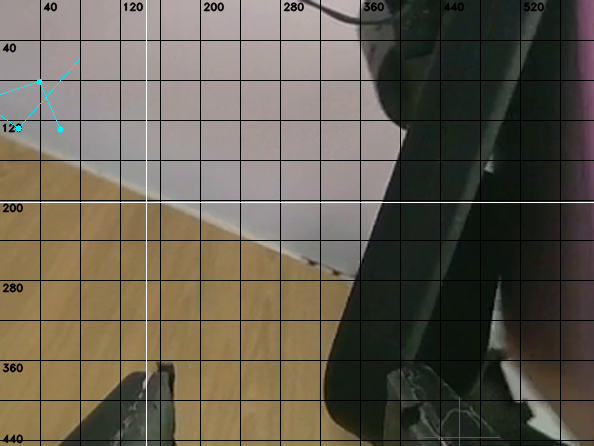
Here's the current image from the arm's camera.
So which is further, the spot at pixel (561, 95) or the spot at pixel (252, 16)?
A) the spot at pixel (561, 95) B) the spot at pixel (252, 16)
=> B)
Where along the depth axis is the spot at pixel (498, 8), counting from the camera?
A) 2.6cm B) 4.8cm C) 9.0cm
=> C)
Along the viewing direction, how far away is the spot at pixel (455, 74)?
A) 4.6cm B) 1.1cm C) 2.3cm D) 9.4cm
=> D)
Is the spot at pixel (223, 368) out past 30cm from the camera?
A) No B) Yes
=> B)
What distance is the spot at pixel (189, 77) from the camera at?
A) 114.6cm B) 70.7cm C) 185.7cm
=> B)
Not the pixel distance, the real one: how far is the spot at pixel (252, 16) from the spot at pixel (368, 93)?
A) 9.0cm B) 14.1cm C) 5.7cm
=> B)
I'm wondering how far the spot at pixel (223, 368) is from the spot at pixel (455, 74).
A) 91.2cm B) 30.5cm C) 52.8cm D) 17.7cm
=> C)
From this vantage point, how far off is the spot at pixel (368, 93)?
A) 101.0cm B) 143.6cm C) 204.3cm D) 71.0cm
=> D)
